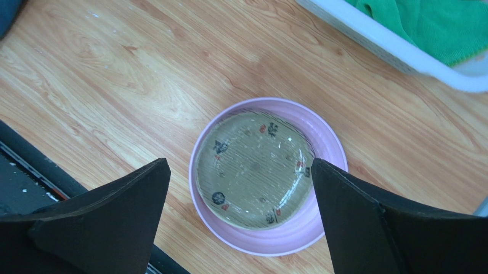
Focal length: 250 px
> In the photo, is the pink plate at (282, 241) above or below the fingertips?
below
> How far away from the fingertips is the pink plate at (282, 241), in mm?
roughly 214 mm
